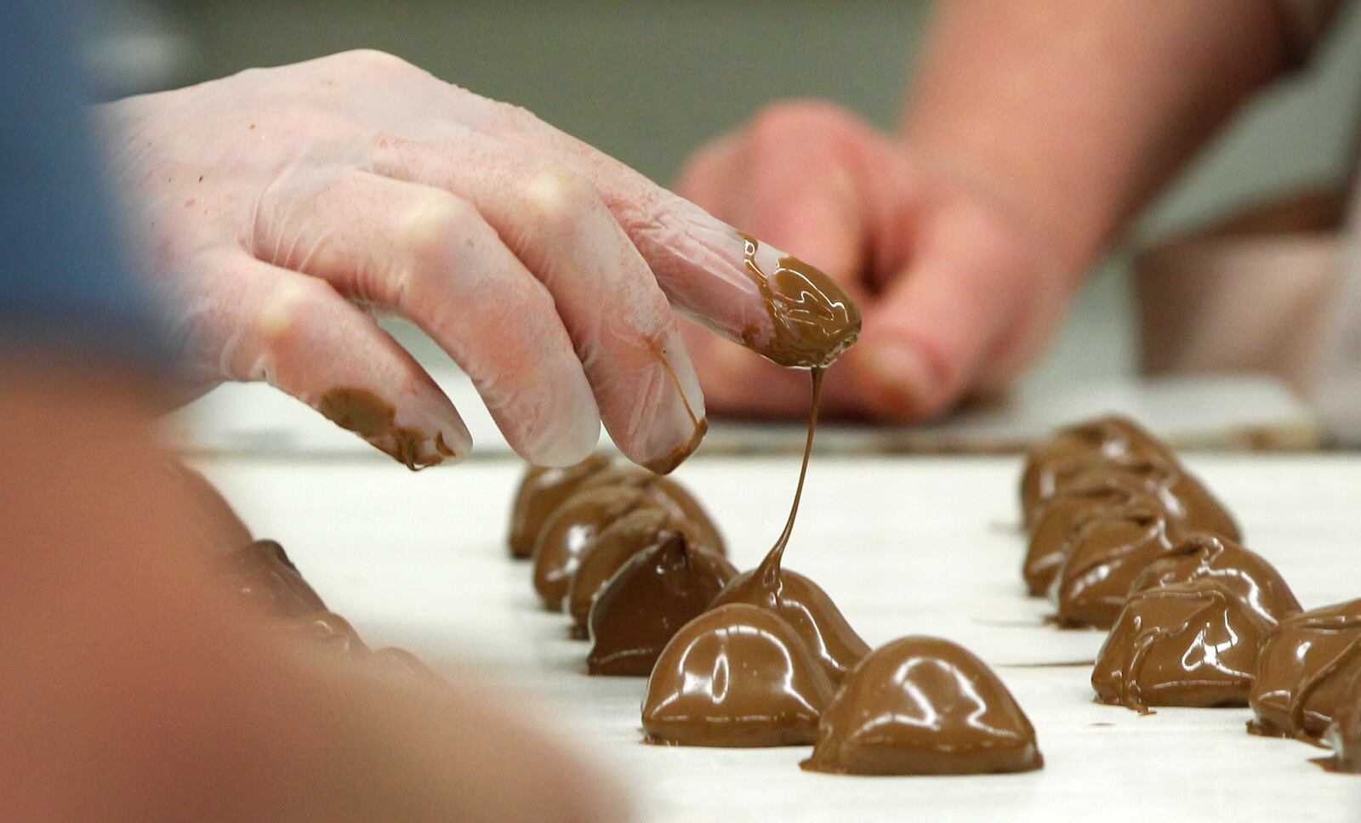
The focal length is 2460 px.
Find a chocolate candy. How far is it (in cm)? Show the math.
Position in the image: (925, 716)
Edge pixels: (823, 716), (1027, 718)
Apparent size = sqrt((1027 - 823)^2 + (718 - 716)^2) = 204 px
Physical size: about 2.8 cm
Depth = focal length * physical size / apparent size = 2460 * 2.8 / 204 = 33.8 cm
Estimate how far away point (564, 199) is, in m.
0.369
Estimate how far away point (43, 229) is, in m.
0.257
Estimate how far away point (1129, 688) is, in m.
0.375
